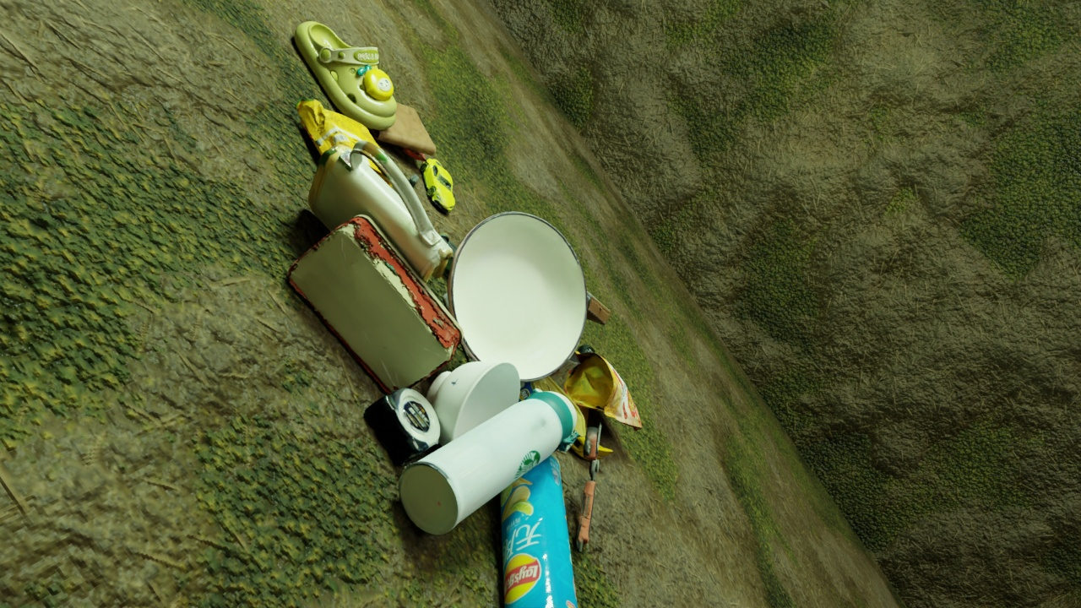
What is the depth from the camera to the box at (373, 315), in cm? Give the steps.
Edges: (320, 240), (433, 374)
Physical span across the line of sight ≈ 17.2 cm
Apparent span = √((433 − 320)² + (374 − 240)²) = 175 px
Focal length ≈ 770 px
Depth = focal length × physical span / apparent span = 770 × 17.2 / 175 = 75.7 cm
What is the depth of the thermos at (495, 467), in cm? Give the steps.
Edges: (405, 512), (574, 413)
Physical span across the line of sight ≈ 19.1 cm
Apparent span = √((574 − 405)² + (512 − 413)²) = 196 px
Depth = focal length × physical span / apparent span = 770 × 19.1 / 196 = 75.0 cm
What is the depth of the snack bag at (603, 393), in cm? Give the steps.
Edges: (563, 387), (641, 421)
Physical span across the line of sight ≈ 13.0 cm
Apparent span = √((641 − 563)² + (421 − 387)²) = 85 px
Depth = focal length × physical span / apparent span = 770 × 13.0 / 85 = 117.8 cm
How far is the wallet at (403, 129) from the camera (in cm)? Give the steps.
Edges: (379, 133), (436, 151)
Physical span across the line of sight ≈ 9.2 cm
Apparent span = √((436 − 379)² + (151 − 133)²) = 60 px
Depth = focal length × physical span / apparent span = 770 × 9.2 / 60 = 118.1 cm
